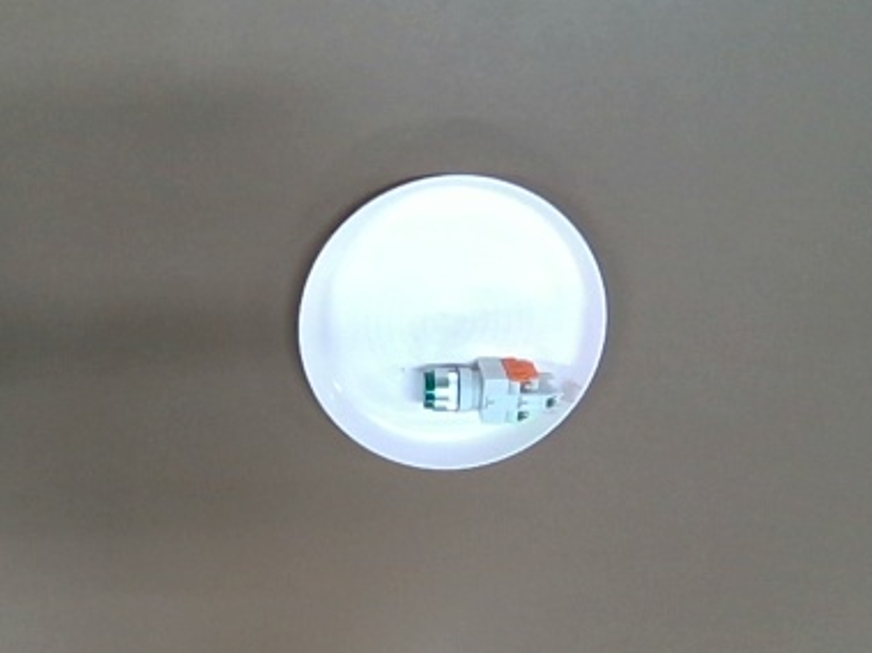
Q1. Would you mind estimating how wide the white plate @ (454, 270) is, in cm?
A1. 18.6cm

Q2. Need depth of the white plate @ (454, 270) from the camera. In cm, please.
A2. 53.6cm

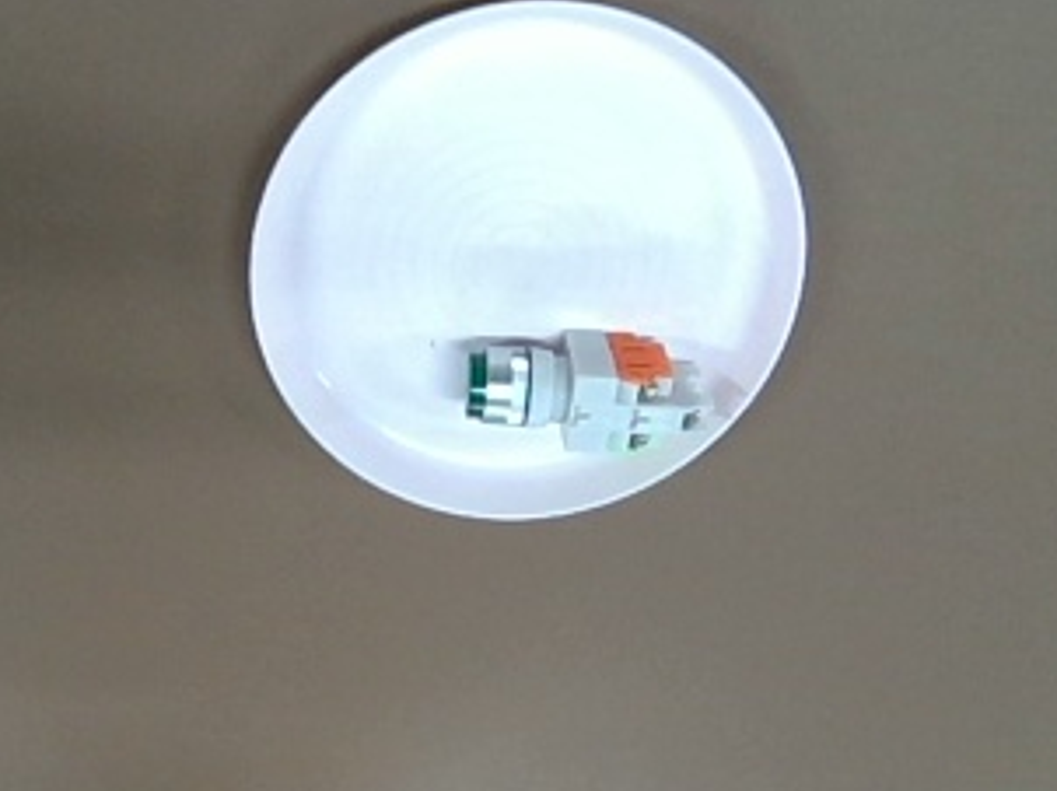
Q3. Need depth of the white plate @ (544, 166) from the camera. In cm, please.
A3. 44.8cm

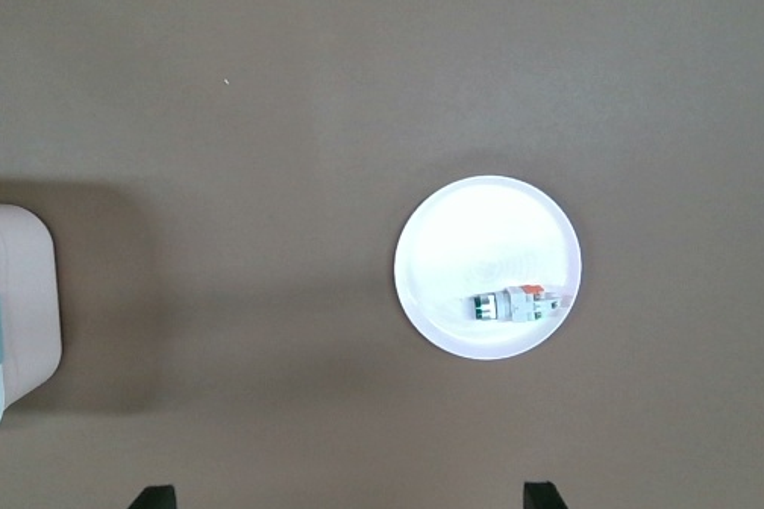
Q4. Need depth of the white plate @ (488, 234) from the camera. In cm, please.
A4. 59.3cm

